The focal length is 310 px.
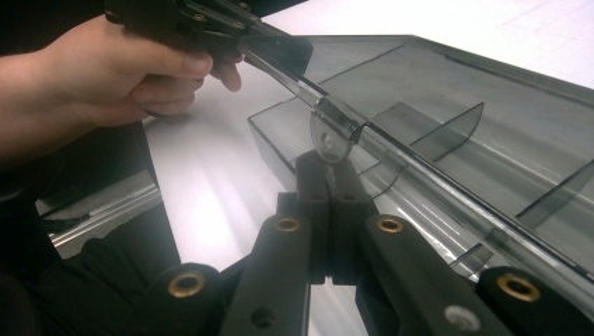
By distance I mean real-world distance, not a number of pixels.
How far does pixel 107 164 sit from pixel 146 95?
1.480m

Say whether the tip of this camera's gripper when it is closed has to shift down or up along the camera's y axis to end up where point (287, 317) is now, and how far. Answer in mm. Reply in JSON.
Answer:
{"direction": "down", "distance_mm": 17}

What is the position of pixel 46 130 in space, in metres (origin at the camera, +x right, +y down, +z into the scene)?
(-0.206, -0.031, 0.250)

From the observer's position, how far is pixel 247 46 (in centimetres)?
17.7

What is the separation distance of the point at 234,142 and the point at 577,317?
8.52 inches

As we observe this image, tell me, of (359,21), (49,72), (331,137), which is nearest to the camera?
(331,137)

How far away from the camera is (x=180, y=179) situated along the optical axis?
22.0 centimetres

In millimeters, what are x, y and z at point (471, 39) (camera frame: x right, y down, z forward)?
(163, -119, 281)

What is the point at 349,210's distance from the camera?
0.076 meters

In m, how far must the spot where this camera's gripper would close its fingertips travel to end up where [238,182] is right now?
0.104

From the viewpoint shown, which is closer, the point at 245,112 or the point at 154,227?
the point at 245,112

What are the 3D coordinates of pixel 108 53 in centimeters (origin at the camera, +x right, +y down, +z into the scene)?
(-11.9, -7.2, 19.2)

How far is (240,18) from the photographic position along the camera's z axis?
0.183 m

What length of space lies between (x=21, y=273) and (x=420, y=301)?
0.426 metres

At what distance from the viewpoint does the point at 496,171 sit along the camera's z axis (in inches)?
6.57

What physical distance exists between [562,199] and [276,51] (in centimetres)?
16.4

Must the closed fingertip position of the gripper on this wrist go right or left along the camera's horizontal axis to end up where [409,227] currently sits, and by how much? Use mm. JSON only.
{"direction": "right", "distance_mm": 17}

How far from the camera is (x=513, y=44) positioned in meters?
0.262

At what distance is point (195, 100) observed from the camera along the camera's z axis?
0.987 ft

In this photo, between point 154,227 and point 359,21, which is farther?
point 359,21

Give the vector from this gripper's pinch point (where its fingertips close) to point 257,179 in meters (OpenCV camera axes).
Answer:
(-0.035, 0.002, 0.091)

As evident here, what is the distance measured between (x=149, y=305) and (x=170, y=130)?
243 mm

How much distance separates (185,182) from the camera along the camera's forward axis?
216 mm

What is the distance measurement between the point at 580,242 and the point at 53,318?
341mm

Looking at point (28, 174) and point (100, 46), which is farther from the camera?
point (28, 174)

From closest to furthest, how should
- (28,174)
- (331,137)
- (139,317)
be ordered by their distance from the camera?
(139,317) → (331,137) → (28,174)

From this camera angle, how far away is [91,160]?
1435 mm
